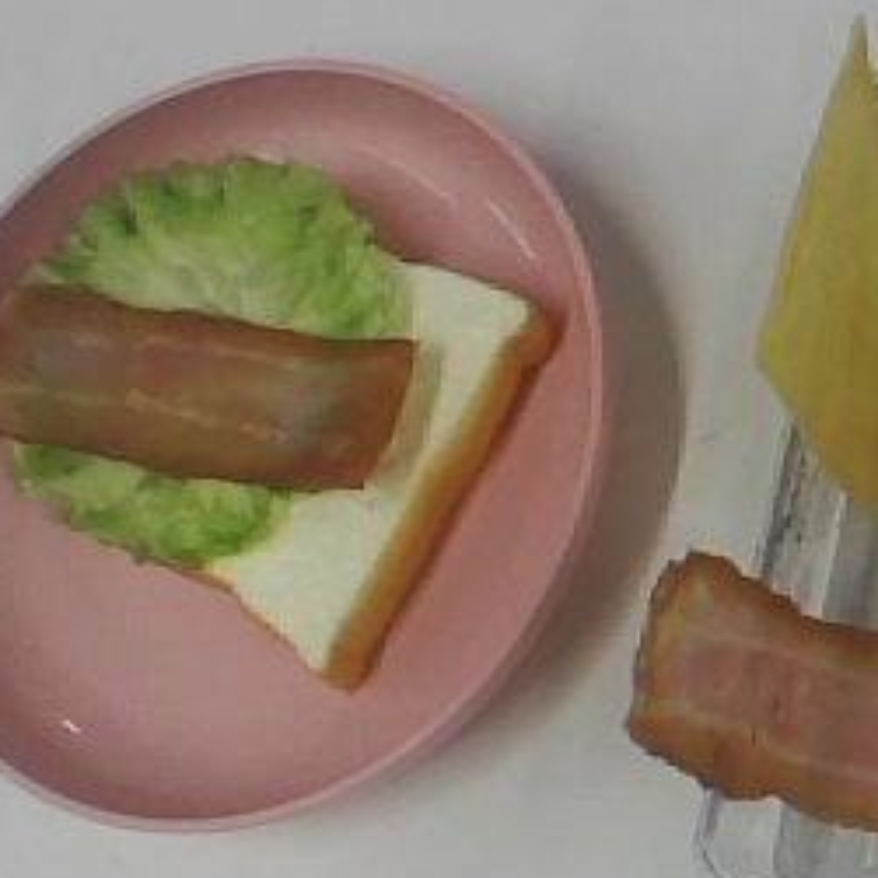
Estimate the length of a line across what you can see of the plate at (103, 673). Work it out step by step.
Real size ~ 20.1 cm
Edges: (244, 68), (244, 820)
Size in pixels = 820 - 68 = 752 px
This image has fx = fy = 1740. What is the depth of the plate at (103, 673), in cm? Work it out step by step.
Distance from the camera = focal length * real size / size in pixels = 1740 * 20.1 / 752 = 46.5 cm
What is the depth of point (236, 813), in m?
0.42
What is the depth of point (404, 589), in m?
0.44
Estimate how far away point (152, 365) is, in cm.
45.4
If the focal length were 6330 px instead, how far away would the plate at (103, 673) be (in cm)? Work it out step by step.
Distance from the camera = focal length * real size / size in pixels = 6330 * 20.1 / 752 = 169.2 cm
